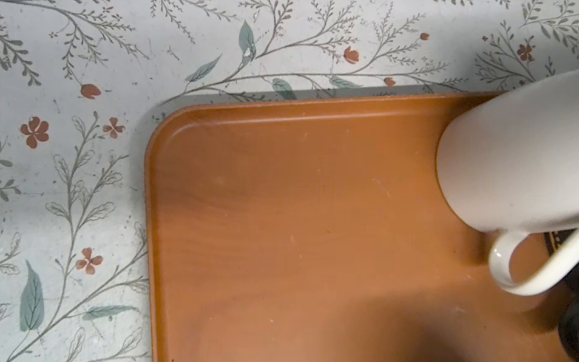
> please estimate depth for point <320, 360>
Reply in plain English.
24.8 cm from the camera.
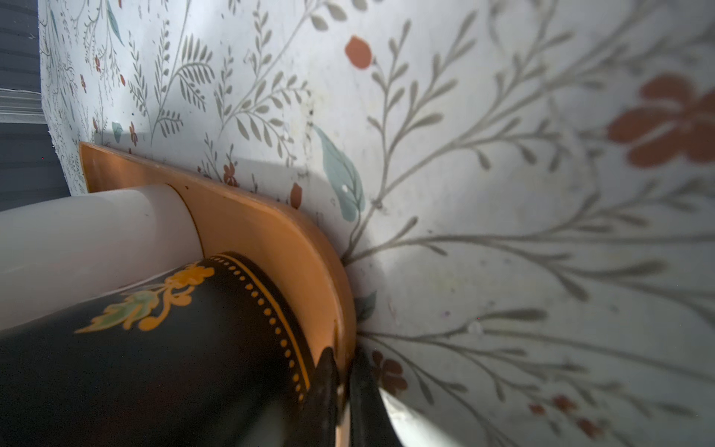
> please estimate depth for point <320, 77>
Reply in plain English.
7.9 cm from the camera.
